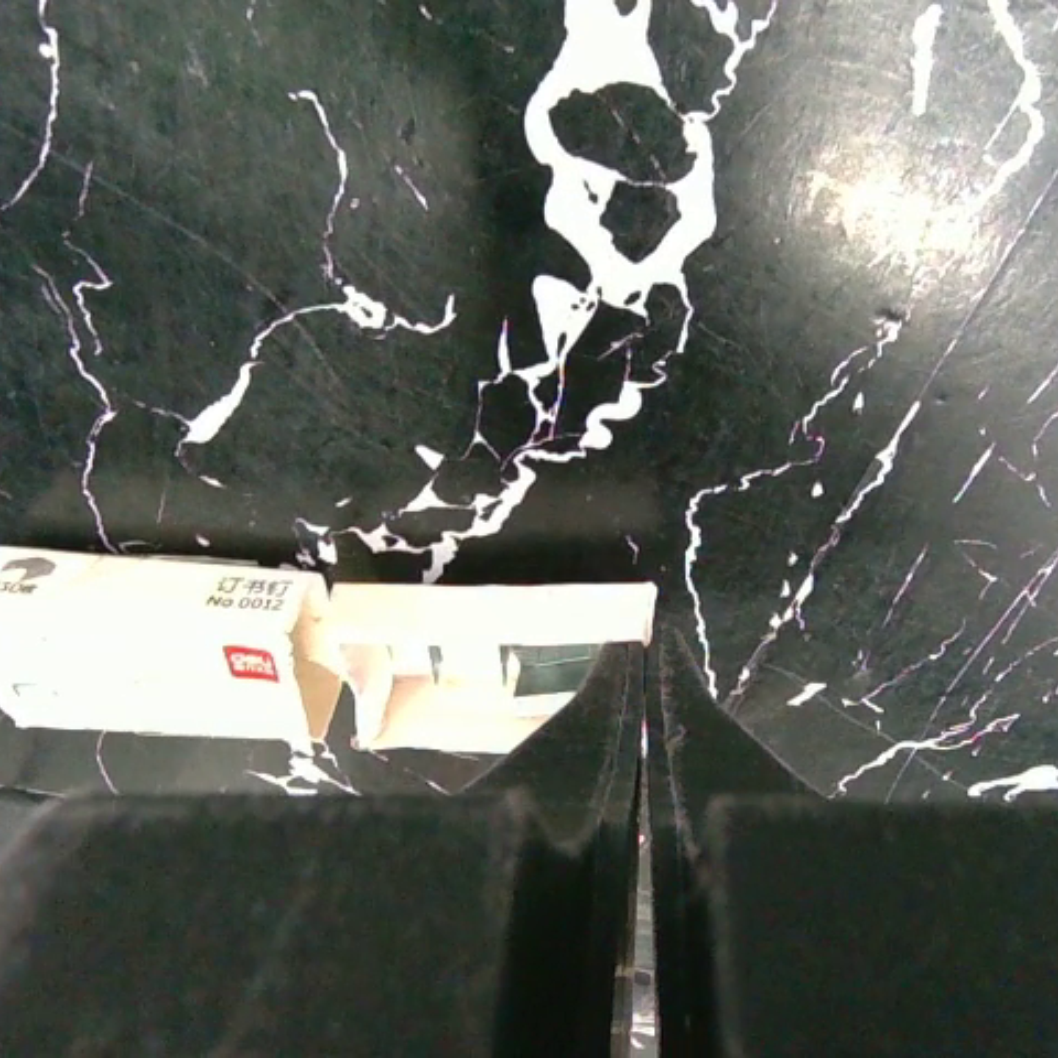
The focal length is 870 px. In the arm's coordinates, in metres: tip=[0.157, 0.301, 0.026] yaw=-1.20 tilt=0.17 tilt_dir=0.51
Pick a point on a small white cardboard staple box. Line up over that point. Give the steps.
Small white cardboard staple box: pixel (78, 640)
Going straight down, the gripper lands at: (649, 606)
Error right in the picture ≈ -0.091 m
Error up in the picture ≈ 0.010 m, after correcting for the viewing angle (in raw pixels, the point is below the landing spot)
Picture right, in the arm's axes = (cos(yaw), sin(yaw)) = (cos(-1.20), sin(-1.20)) = (0.362, -0.932)
Picture up, in the arm's axes = (-sin(yaw), cos(yaw)) = (0.932, 0.362)
Move = error right * picture right + error up * picture up = -0.091 * (0.362, -0.932) + 0.010 * (0.932, 0.362) = (-0.024, 0.088) m
New position = tip + move = (0.157, 0.301) + (-0.024, 0.088) = (0.133, 0.389) m
Distance to move = sqrt((-0.024)^2 + 0.088^2) = 0.091 m
Lined up before the move (within 0.02 m)? 0.091 >= 0.02, so no
